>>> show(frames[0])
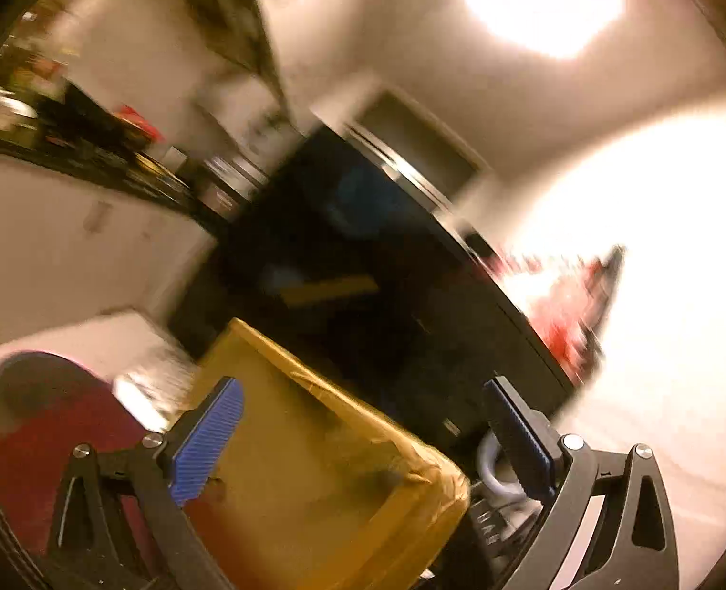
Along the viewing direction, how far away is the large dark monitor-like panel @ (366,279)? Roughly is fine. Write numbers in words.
seventeen inches
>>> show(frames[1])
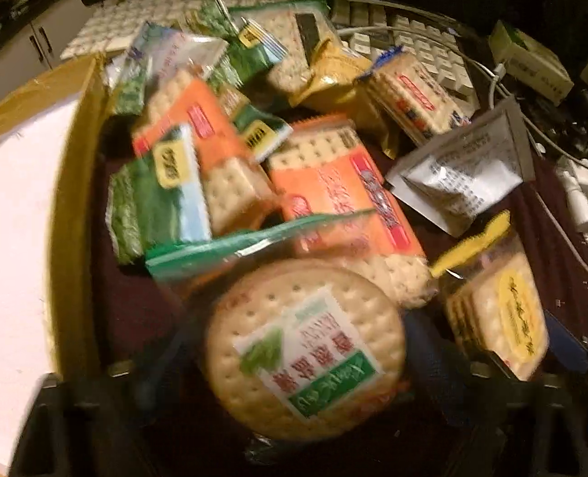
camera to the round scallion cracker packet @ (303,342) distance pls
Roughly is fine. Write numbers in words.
three inches
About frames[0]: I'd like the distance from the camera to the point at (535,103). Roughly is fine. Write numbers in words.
fifty inches
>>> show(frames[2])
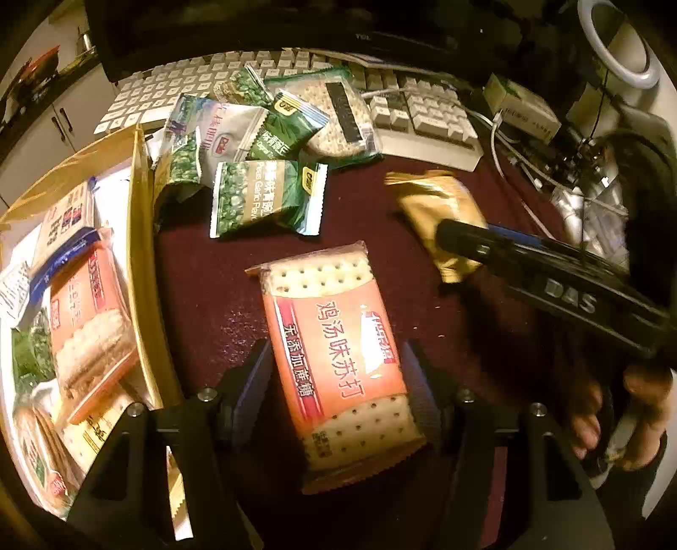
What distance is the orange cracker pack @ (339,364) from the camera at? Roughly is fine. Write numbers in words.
four inches
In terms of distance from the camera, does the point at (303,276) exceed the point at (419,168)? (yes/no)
no
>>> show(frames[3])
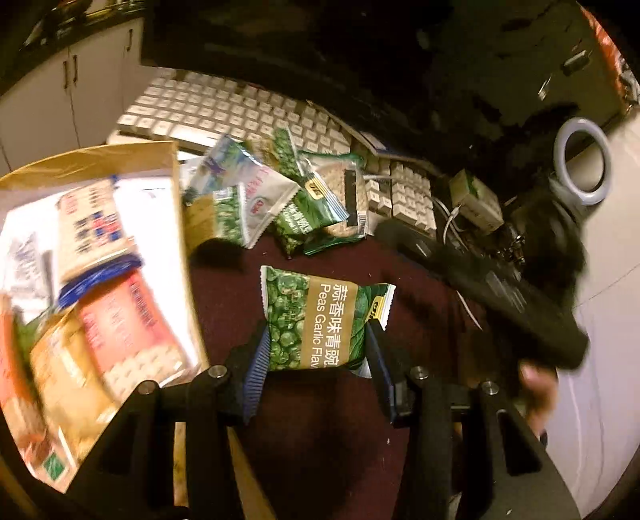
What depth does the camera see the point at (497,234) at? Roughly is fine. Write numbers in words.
fourteen inches
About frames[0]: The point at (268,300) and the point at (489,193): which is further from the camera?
the point at (489,193)
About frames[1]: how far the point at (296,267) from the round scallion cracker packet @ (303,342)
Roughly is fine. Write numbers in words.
one inch
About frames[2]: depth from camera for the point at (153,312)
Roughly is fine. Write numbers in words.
four inches
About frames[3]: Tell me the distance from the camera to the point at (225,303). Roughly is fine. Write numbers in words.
seven inches
